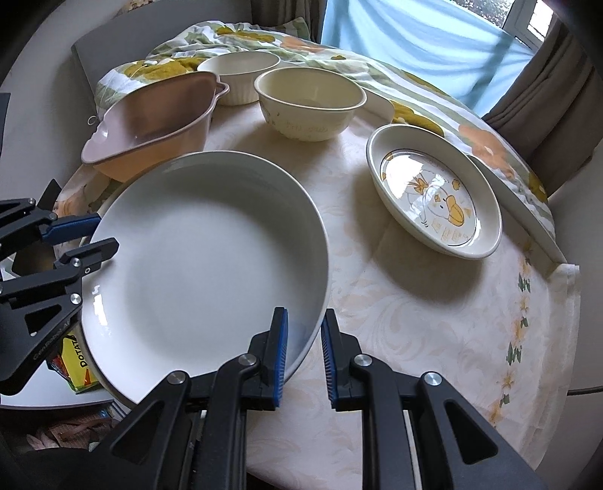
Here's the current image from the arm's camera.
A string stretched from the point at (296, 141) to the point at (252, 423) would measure 26.0 cm.
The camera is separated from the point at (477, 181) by 21.5 cm.
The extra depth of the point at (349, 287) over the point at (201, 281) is 2.4 cm.
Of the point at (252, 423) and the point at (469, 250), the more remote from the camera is the point at (469, 250).
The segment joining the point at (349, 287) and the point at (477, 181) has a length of 22.1 cm.
